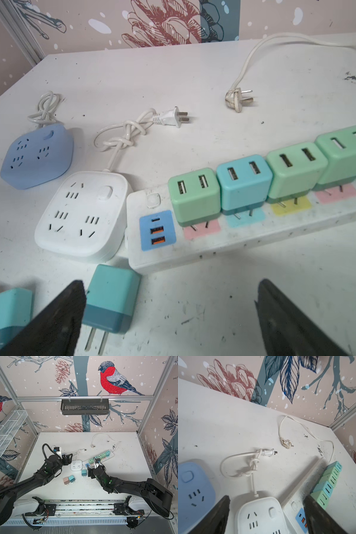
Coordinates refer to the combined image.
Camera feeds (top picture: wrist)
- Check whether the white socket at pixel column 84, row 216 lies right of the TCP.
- no
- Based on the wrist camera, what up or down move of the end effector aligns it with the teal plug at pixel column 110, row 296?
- down by 8.0 cm
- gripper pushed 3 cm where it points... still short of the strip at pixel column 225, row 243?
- yes
